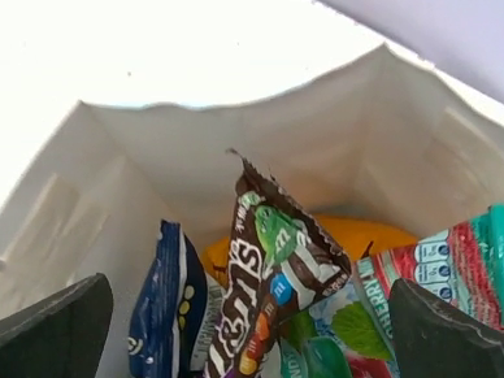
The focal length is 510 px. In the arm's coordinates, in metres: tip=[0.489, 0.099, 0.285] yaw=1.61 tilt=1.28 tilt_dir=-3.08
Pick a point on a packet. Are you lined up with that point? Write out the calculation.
Packet: at (176, 313)
Where the gripper would land if lowered vertically: (252, 299)
Error right in the picture ≈ -0.037 m
Error up in the picture ≈ 0.007 m (measured in the arm's xy plane; from this camera angle, the point appears below the landing spot)
Picture right, in the arm's axes = (cos(yaw), sin(yaw)) = (cos(1.61), sin(1.61)) = (-0.039, 0.999)
Picture up, in the arm's axes = (-sin(yaw), cos(yaw)) = (-0.999, -0.039)
Move = error right * picture right + error up * picture up = -0.037 * (-0.039, 0.999) + 0.007 * (-0.999, -0.039) = (-0.006, -0.037) m
Goal = tip + move = (0.489, 0.099) + (-0.006, -0.037) = (0.483, 0.062) m
Distance to move = sqrt((-0.006)^2 + (-0.037)^2) = 0.037 m
Lined up (within 0.02 m)? 0.037 >= 0.02, so no
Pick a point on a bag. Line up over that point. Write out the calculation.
Bag: at (378, 140)
Where the gripper would land if lowered vertically: (252, 299)
Error right in the picture ≈ 0.051 m
Error up in the picture ≈ 0.083 m
Picture right, in the arm's axes = (cos(yaw), sin(yaw)) = (cos(1.61), sin(1.61)) = (-0.039, 0.999)
Picture up, in the arm's axes = (-sin(yaw), cos(yaw)) = (-0.999, -0.039)
Move = error right * picture right + error up * picture up = 0.051 * (-0.039, 0.999) + 0.083 * (-0.999, -0.039) = (-0.085, 0.048) m
Goal = tip + move = (0.489, 0.099) + (-0.085, 0.048) = (0.404, 0.147) m
Distance to move = sqrt((-0.085)^2 + 0.048^2) = 0.098 m
Already lined up (within 0.02 m)? 0.098 >= 0.02, so no
